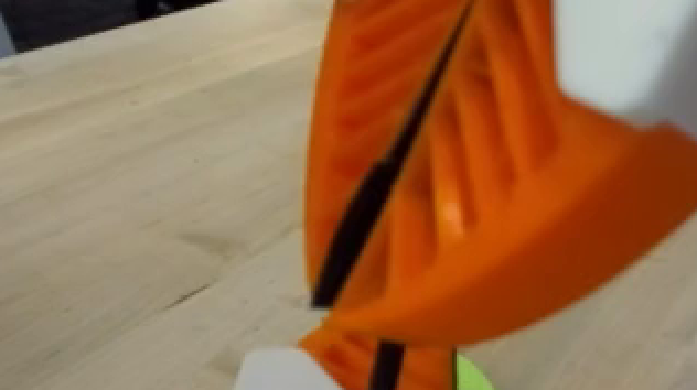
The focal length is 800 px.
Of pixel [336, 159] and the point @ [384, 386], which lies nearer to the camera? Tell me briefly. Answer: Looks like the point @ [384, 386].
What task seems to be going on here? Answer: A gripper seems to be working over a wooden table, perhaps to pick something up, though the exact task isn't clear.
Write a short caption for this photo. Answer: Orange ribbed gripper above a wooden table
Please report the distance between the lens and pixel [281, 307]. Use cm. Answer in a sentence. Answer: It's 42.7cm away.
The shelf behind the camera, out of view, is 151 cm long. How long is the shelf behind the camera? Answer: 151 cm
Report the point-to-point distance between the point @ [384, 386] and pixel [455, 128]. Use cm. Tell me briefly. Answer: Straight line: 4.6cm.
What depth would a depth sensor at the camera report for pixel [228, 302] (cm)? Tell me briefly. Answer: Maybe 42.8cm.
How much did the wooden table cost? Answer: I can't tell the table's price from the photo.
